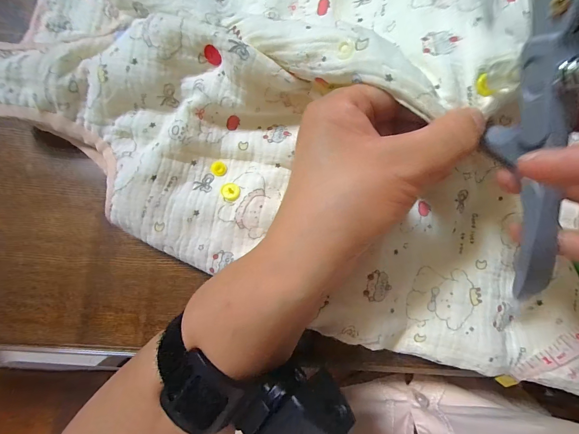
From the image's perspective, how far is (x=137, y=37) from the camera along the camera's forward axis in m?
0.186

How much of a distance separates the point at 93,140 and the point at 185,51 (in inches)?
3.64

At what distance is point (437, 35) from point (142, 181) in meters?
0.191

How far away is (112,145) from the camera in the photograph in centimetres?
20.3

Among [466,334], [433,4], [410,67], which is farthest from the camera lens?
[466,334]

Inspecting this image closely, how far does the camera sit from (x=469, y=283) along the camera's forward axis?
191 millimetres

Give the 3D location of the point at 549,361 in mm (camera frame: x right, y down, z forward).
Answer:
(166, 93, 186)

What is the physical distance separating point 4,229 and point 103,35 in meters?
0.149

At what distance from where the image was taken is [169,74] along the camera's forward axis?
19.3 cm

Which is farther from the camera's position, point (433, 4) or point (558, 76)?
point (433, 4)

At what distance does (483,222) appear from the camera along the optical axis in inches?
7.93

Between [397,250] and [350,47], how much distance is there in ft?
0.397

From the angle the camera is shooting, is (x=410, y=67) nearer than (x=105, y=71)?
Yes

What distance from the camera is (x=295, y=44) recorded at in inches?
6.50

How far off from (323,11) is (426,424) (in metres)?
0.302

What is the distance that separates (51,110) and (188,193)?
11.1cm

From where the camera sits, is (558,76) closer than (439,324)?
Yes

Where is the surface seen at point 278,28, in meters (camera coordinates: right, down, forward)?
(-0.006, -0.108, 0.167)

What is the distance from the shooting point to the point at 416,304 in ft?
0.638

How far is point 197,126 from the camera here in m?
0.196

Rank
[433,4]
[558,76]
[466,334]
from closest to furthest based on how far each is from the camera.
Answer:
[558,76], [433,4], [466,334]

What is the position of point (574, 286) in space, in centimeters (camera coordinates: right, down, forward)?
(19.3, 4.7, 19.6)

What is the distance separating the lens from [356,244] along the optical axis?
0.417 feet
